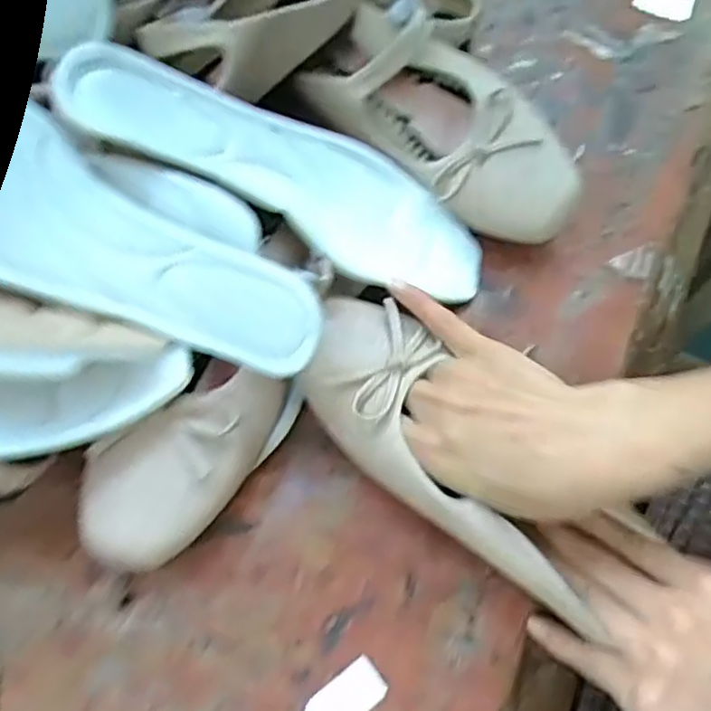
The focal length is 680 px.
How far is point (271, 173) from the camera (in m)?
0.36
